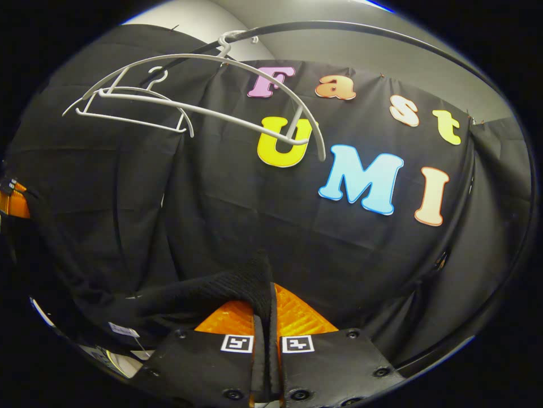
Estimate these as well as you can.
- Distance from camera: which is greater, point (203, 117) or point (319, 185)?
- Point (203, 117)
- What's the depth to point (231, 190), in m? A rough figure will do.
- Approximately 0.92 m
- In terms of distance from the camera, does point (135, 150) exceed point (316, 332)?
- Yes
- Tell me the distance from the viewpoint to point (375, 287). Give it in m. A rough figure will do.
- Approximately 0.65 m
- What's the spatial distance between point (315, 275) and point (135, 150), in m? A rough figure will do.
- Approximately 1.22 m
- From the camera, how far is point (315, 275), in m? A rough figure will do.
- Approximately 0.75 m
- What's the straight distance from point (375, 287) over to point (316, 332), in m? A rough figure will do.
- Approximately 0.83 m
